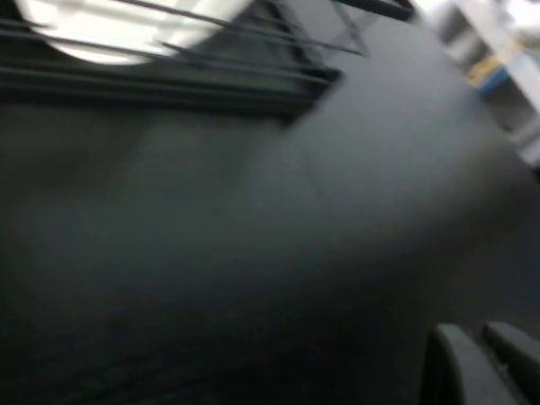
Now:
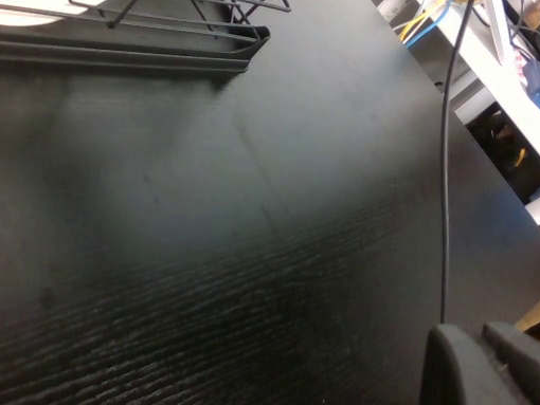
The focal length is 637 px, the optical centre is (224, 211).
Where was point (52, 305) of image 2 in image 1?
[122, 327]
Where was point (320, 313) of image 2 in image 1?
[377, 355]
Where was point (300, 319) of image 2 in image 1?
[356, 360]
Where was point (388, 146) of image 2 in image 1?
[453, 191]
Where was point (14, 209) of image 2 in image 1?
[92, 234]
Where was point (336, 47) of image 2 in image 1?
[405, 89]
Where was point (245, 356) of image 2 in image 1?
[300, 393]
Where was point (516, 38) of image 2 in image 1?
out of view
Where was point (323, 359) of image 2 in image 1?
[378, 402]
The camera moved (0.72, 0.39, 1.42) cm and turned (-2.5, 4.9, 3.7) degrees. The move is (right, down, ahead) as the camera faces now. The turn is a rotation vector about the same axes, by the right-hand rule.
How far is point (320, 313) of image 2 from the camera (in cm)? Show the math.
Same point in image 1: (377, 355)
Lens distortion: small
Without the rotation = (377, 355) rotated by (2.5, -4.9, -3.7) degrees = (327, 316)
Parallax in x = 327 - 320 = 7 px, too small to triangulate
Depth by eye ≈ 47.4 cm
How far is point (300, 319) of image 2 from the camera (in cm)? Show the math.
Same point in image 1: (356, 360)
Lens distortion: small
Without the rotation = (356, 360) rotated by (2.5, -4.9, -3.7) degrees = (307, 322)
Parallax in x = 307 - 300 = 7 px, too small to triangulate
Depth by eye ≈ 45.5 cm
